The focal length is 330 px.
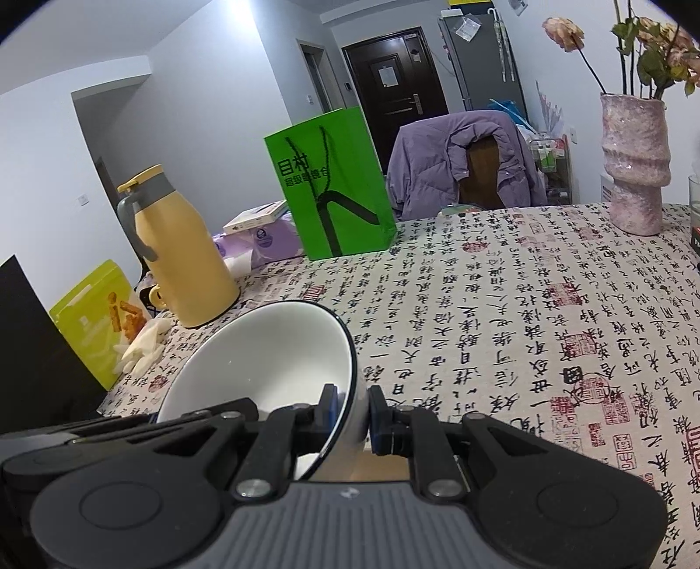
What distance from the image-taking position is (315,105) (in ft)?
9.32

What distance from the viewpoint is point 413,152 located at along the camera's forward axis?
106.6 cm

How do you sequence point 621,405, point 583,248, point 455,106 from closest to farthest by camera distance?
point 621,405 < point 583,248 < point 455,106

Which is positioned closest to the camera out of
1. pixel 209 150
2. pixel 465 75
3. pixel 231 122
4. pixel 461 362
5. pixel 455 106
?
pixel 461 362

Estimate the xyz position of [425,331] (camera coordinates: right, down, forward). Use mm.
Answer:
(88, 19, 376)

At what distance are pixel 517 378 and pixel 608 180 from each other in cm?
135.6

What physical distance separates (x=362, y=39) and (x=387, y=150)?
1.78 m

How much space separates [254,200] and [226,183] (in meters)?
0.35

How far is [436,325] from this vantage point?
37.7 cm

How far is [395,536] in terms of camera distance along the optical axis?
0.04 meters

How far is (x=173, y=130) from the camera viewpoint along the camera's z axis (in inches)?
102.99

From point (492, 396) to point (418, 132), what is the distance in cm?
108.0

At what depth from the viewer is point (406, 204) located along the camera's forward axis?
3.805 feet

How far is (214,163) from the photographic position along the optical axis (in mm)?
2772

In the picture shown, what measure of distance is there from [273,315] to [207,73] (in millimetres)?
3303

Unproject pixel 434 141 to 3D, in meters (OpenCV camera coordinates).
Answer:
(0.303, -0.631, 1.029)

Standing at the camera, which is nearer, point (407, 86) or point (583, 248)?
point (583, 248)

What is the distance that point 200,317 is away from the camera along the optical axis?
0.57 m

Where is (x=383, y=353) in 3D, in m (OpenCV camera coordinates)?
(0.038, 0.043, 0.368)

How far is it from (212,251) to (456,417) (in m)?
0.51

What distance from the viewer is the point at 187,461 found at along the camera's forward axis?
60mm

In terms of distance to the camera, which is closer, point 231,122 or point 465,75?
point 465,75

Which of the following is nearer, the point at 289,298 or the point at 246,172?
the point at 289,298
